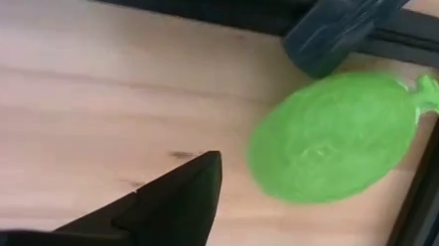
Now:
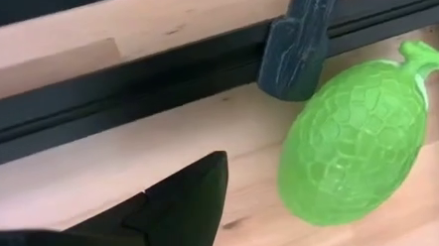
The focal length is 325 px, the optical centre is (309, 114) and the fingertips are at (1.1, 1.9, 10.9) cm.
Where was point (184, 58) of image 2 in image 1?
out of view
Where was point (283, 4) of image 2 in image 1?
out of view
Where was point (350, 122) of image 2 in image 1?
[349, 118]
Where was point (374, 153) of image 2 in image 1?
[355, 156]
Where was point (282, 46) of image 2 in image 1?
[324, 20]
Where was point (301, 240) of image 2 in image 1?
[230, 198]
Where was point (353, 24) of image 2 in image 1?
[392, 34]
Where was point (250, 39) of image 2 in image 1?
out of view
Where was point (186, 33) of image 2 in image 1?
out of view
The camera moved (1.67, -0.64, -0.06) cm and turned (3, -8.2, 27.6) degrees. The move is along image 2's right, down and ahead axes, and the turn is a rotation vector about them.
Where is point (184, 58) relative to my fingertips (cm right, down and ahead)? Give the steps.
Same point in image 1: out of view, so can't triangulate
Depth by eye ≈ 12.0 cm
Right of the camera = (x - centre x) · depth / focal length = (184 - 309) · 12.0 / 325 = -4.6 cm
Down from the camera = (y - centre y) · depth / focal length = (58 - 114) · 12.0 / 325 = -2.1 cm
Offset = (right, down, depth) - fingertips = (-4.6, -2.1, 12.0) - (1.1, 1.9, 10.9) = (-5.7, -4.0, 1.1) cm
Between the fingers? no
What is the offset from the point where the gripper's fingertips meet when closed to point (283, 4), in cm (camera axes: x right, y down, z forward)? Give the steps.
Same point in image 1: out of view, so can't triangulate
Depth by eye ≈ 13.8 cm
Right of the camera = (x - centre x) · depth / focal length = (283 - 309) · 13.8 / 325 = -1.1 cm
Down from the camera = (y - centre y) · depth / focal length = (4 - 114) · 13.8 / 325 = -4.7 cm
Offset = (right, down, depth) - fingertips = (-1.1, -4.7, 13.8) - (1.1, 1.9, 10.9) = (-2.2, -6.6, 2.9) cm
Between the fingers? no
